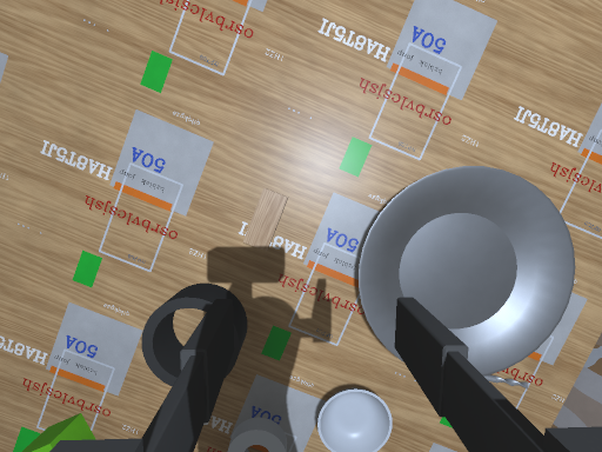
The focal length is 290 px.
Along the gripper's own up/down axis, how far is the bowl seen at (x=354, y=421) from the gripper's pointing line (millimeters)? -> down 223 mm
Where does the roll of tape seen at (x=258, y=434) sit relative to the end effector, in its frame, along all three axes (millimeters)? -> left 49 mm, down 226 mm, forward 189 mm
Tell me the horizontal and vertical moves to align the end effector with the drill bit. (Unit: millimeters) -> right 243 mm, down 170 mm
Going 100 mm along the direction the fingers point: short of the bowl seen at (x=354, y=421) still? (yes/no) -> yes
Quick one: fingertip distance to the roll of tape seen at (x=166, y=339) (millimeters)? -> 268 mm
